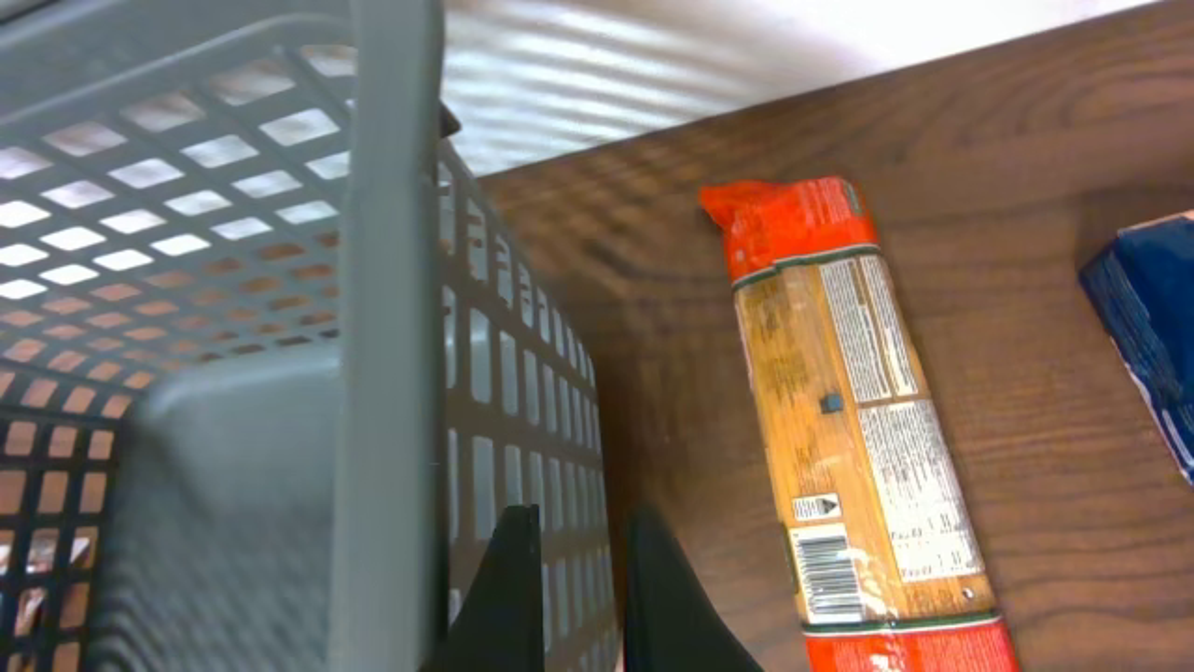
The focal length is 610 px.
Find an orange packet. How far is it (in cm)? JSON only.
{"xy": [849, 430], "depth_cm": 29.8}
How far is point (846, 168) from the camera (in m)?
0.366
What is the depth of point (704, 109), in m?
0.395
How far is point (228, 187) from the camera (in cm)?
24.5
